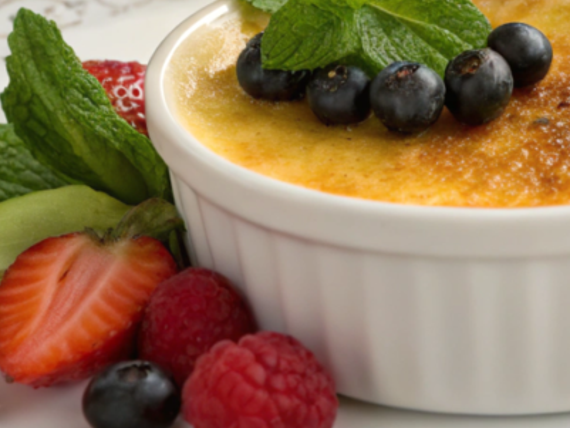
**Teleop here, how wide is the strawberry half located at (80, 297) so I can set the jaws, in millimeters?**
26

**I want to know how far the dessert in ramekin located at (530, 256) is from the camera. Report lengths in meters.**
0.351

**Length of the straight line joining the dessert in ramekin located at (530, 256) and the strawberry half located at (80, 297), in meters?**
0.081

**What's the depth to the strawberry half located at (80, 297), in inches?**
14.6

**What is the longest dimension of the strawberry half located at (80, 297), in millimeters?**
41

